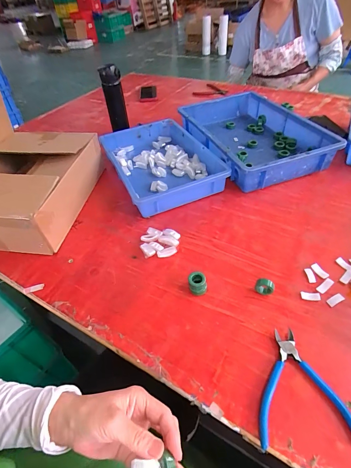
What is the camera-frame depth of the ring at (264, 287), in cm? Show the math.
Edge pixels: (254, 286), (274, 286)
True span parallel to the image plane ≈ 3.4 cm
Apparent span = 274 - 254 = 20 px
Focal length ≈ 270 px
Depth = focal length · true span / apparent span = 270 · 3.4 / 20 = 45.9 cm
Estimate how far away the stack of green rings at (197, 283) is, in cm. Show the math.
Edge pixels: (197, 271), (197, 295)
True span parallel to the image plane ≈ 4.3 cm
Apparent span = 295 - 271 = 24 px
Depth = focal length · true span / apparent span = 270 · 4.3 / 24 = 48.4 cm
